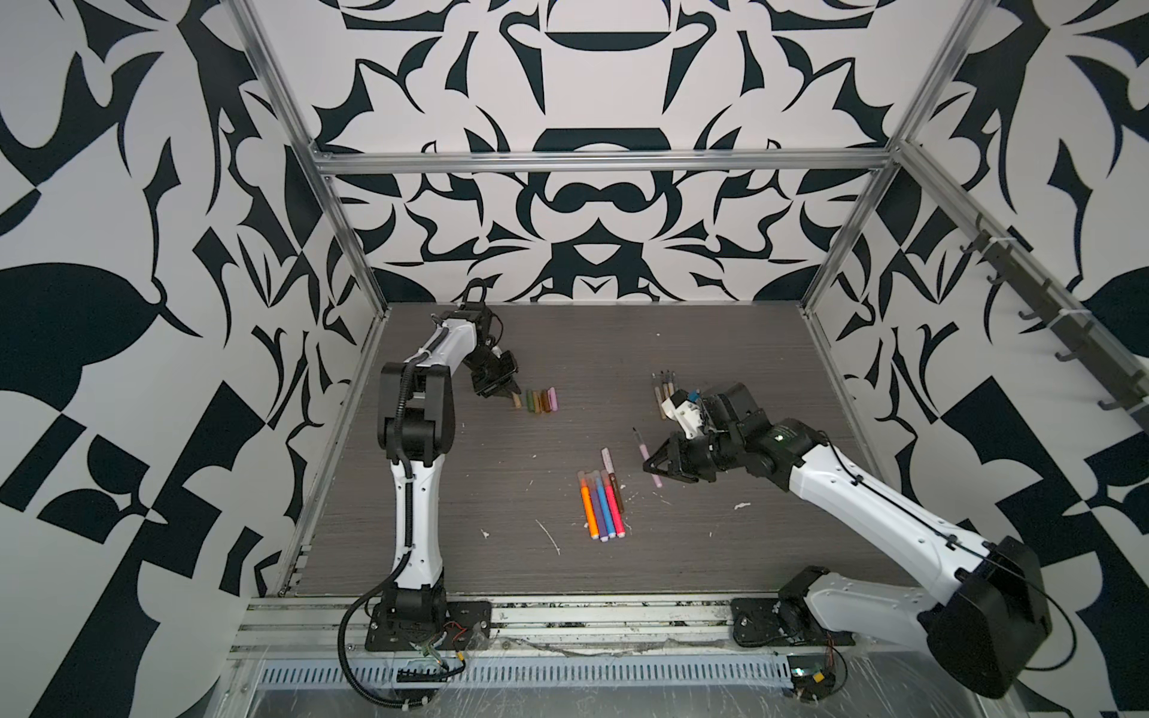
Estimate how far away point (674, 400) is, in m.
0.76
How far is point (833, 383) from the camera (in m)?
1.11
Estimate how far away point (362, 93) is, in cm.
86.1
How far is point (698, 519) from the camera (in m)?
0.87
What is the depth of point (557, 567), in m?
0.82
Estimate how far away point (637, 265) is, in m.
1.18
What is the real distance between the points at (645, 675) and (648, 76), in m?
1.02
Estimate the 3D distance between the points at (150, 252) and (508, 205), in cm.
64.3
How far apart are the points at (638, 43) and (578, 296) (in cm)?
60.8
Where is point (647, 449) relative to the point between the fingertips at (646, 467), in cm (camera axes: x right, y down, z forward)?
0.5, -2.8, 1.4
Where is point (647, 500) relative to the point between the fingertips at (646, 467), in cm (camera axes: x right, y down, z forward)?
2.2, 9.7, 12.3
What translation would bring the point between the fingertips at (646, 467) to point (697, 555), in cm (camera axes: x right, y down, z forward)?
10.2, 17.4, 5.3
